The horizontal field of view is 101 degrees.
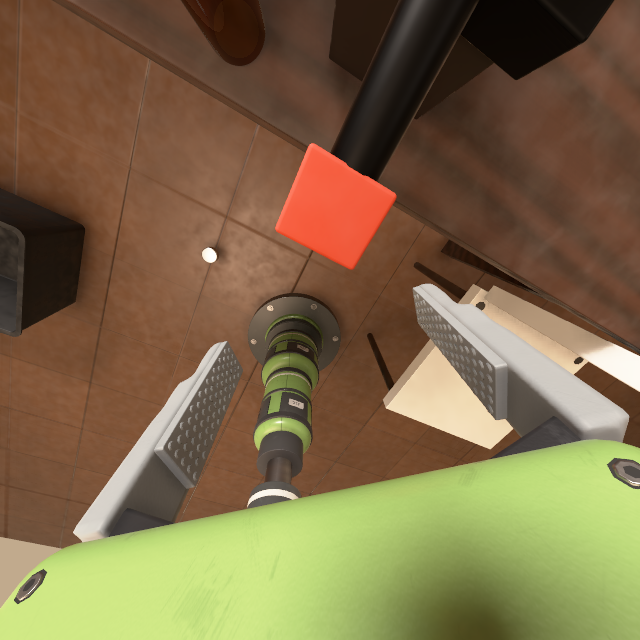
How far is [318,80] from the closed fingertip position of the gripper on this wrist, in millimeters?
251

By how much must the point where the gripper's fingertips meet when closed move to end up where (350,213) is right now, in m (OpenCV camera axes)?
(0.013, -0.056, -0.027)

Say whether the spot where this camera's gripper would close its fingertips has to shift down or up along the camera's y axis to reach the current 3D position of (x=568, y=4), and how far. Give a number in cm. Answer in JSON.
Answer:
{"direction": "up", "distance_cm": 12.6}

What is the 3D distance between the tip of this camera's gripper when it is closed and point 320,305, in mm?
968

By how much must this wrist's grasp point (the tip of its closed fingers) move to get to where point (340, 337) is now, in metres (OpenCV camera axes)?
(0.092, 0.073, 1.036)

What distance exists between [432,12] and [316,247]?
0.088 metres

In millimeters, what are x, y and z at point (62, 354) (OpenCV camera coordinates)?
(-1216, 163, 1230)

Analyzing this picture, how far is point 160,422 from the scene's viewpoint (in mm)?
96

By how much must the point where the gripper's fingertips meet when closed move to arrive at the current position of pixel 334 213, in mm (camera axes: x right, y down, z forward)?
(6, -56, -27)

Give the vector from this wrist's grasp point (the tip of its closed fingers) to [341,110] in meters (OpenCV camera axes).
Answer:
(0.020, -0.211, 0.108)

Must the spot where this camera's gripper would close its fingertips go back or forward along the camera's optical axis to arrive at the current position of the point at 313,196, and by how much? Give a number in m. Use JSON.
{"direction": "back", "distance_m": 0.030}

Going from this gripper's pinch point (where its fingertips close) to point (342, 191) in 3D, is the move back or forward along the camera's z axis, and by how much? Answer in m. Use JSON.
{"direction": "back", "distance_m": 0.031}

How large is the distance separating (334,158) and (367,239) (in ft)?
0.122

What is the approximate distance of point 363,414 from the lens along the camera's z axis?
57.01 inches

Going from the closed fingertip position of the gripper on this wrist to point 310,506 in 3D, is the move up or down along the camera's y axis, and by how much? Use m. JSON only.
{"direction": "down", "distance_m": 0.024}

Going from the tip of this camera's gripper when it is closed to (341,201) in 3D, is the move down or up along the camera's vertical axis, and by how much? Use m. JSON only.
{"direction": "up", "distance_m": 0.060}

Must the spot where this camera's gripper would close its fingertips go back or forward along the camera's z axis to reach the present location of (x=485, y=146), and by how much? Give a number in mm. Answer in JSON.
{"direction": "forward", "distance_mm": 125}

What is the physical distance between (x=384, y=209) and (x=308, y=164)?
0.126ft

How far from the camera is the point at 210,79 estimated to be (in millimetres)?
242

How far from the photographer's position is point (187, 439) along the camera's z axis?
0.097 m
